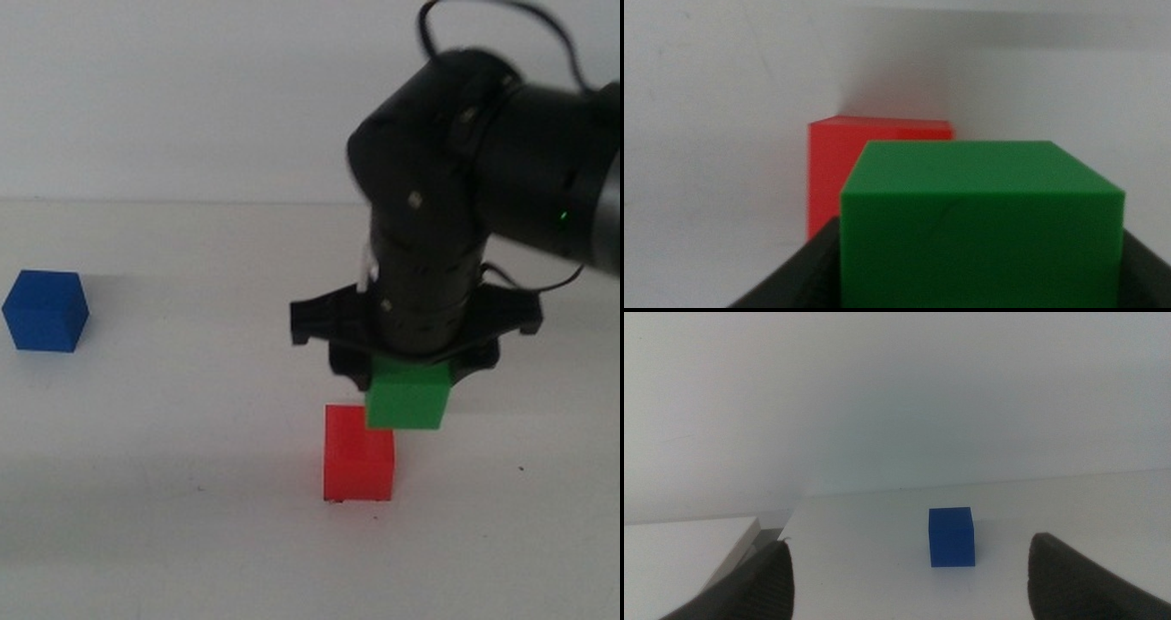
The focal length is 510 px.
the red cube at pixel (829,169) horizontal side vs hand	left
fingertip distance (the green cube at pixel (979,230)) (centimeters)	2.6
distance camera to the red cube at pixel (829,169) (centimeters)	19.4
